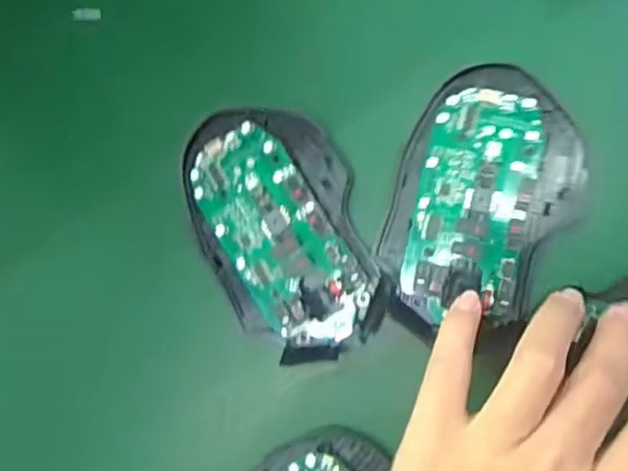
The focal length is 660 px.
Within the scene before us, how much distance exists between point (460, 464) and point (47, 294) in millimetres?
626

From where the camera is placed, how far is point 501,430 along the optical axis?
0.675ft

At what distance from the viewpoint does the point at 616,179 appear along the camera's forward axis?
289 mm

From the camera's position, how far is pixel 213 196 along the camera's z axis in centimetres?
29.8

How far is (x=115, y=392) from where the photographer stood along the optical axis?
849 millimetres

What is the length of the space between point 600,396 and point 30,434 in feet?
2.456

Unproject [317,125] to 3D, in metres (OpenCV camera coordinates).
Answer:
(0.003, -0.049, 0.288)

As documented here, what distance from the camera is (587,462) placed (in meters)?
0.201

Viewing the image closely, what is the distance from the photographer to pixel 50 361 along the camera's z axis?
78.2 centimetres

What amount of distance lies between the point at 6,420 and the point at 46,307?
142 millimetres

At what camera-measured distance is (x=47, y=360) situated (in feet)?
2.554

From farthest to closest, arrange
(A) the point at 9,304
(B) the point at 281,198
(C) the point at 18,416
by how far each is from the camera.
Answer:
(C) the point at 18,416, (A) the point at 9,304, (B) the point at 281,198

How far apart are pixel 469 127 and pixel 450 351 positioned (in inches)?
3.70

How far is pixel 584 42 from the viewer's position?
0.275 meters

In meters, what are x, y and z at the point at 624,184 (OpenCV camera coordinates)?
(0.142, -0.023, 0.289)

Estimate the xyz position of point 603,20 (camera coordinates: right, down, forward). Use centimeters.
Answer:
(12.5, -9.3, 27.0)

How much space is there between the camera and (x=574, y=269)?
0.296 meters

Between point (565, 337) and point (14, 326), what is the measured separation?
655mm

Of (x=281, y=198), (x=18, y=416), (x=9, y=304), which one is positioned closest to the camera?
(x=281, y=198)

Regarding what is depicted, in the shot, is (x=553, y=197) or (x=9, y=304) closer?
(x=553, y=197)

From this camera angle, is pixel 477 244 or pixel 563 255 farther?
pixel 563 255

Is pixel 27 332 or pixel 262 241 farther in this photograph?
pixel 27 332

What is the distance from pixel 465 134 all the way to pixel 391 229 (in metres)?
0.051
